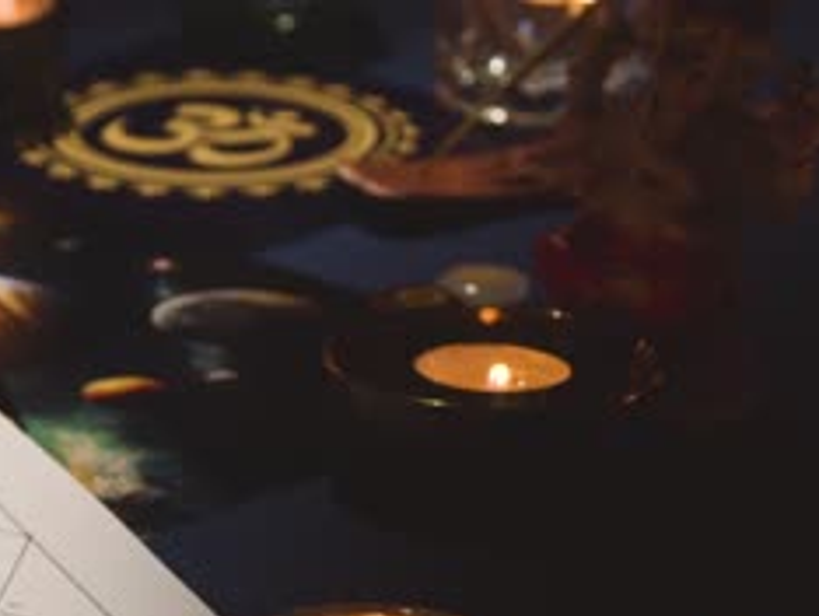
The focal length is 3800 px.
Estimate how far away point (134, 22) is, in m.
1.365
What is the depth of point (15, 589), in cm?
89.8
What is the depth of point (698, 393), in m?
0.987
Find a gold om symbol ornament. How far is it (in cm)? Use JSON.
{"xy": [218, 134], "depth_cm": 123.8}
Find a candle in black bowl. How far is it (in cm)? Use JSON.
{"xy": [477, 407], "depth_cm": 90.0}
